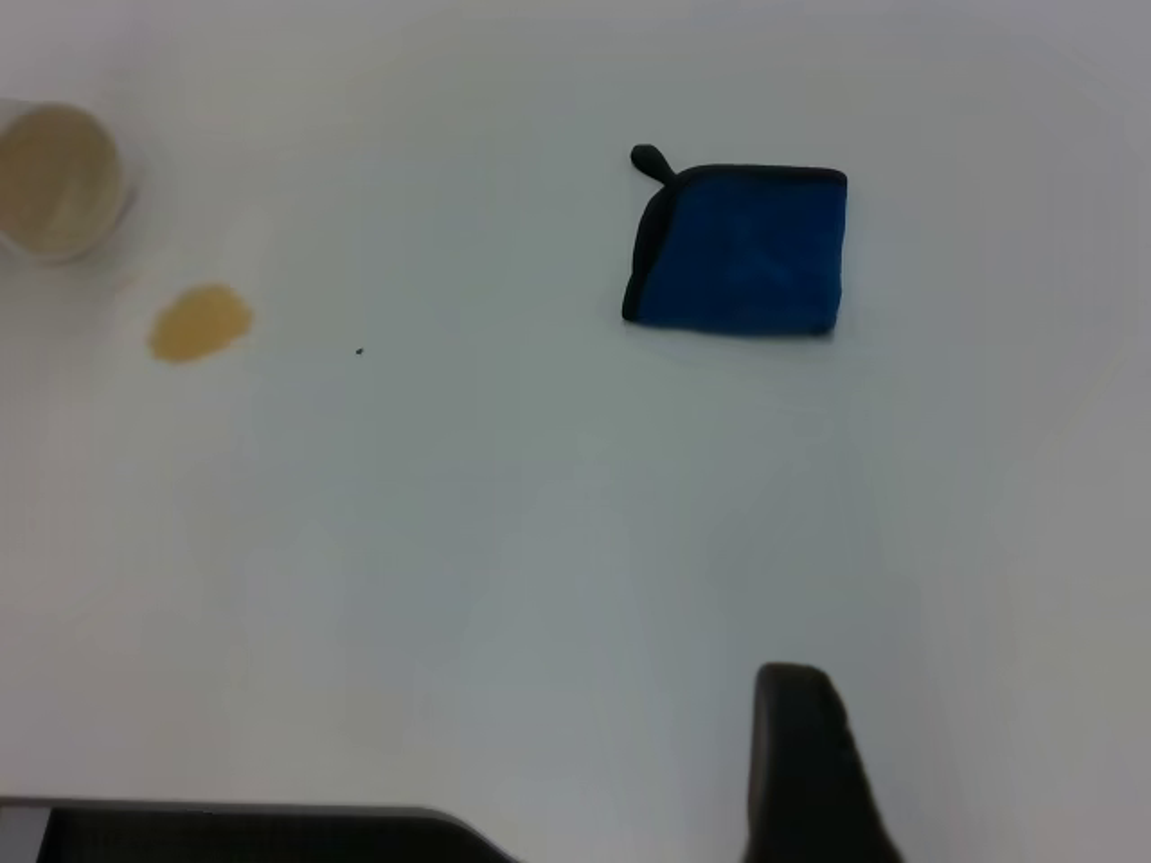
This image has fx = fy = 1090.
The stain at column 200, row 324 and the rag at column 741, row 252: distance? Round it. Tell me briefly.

Somewhere around 30 centimeters.

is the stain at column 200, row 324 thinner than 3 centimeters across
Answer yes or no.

no

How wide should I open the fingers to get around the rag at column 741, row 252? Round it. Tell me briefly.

Something like 11 centimeters.

